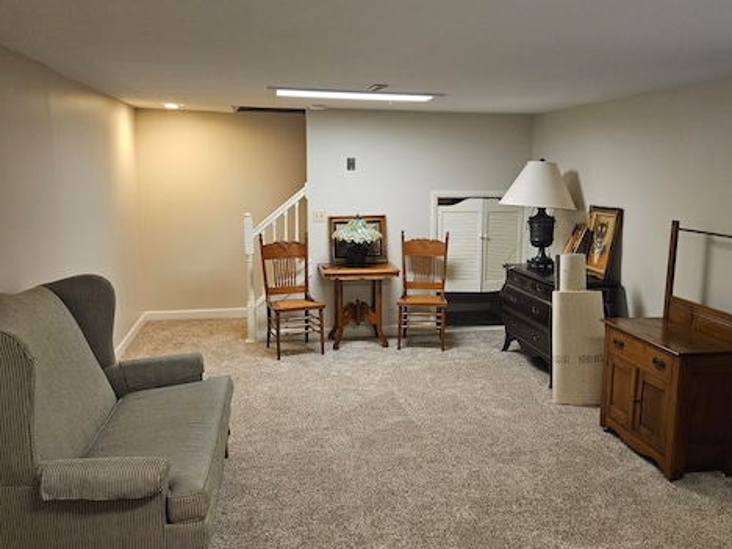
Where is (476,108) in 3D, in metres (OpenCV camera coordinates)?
(0.98, -1.48, 5.45)

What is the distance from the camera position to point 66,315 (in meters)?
3.09

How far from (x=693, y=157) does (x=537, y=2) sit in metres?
2.29

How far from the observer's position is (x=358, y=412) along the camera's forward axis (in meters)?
4.17

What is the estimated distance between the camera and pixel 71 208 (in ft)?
13.7

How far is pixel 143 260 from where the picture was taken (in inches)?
263

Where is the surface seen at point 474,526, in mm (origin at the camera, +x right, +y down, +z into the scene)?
(494, 1136, 2788)

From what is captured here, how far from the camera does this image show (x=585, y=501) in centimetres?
297

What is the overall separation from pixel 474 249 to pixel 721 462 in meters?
3.29

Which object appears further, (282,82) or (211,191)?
(211,191)

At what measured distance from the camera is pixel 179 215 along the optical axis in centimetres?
667

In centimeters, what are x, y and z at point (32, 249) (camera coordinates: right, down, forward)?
(-175, -13, 342)

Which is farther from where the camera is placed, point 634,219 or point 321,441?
point 634,219

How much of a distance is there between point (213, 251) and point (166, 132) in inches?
51.2

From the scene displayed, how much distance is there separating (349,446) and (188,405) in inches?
40.4

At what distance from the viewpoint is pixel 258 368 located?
5144 millimetres

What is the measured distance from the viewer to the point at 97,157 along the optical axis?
4929 mm

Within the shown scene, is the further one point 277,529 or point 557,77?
point 557,77

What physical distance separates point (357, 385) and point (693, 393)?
2.39 meters

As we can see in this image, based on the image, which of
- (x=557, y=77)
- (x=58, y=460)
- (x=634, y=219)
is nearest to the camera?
(x=58, y=460)

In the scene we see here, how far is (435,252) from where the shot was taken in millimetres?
5862

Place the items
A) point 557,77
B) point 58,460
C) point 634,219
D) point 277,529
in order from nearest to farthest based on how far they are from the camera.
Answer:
point 58,460 < point 277,529 < point 557,77 < point 634,219

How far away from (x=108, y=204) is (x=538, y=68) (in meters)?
3.69
